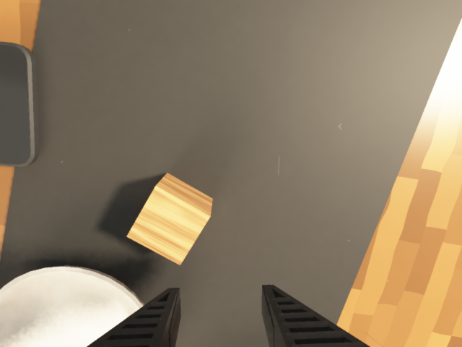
- distance from fingertips to the surface at (322, 153)? [metres]
- Distance is 0.119 m.
- What vertical offset, in the gripper frame, lies between the block @ (172, 218) and the gripper's approach axis? [metres]
- That's 0.025 m up, gripper frame.
- Where's the block @ (172, 218) relative to the claw, left or right?
- Left for the block @ (172, 218).
- The bowl @ (62, 307) sits on which side of the fingers, left or right?
- Left, judging by the image.
- Please say whether the surface at (83, 336) lies to the right of the robot's hand.
- No.
- Need depth of the block @ (172, 218) from the camera. [metres]
- Roughly 0.179 m from the viewpoint.
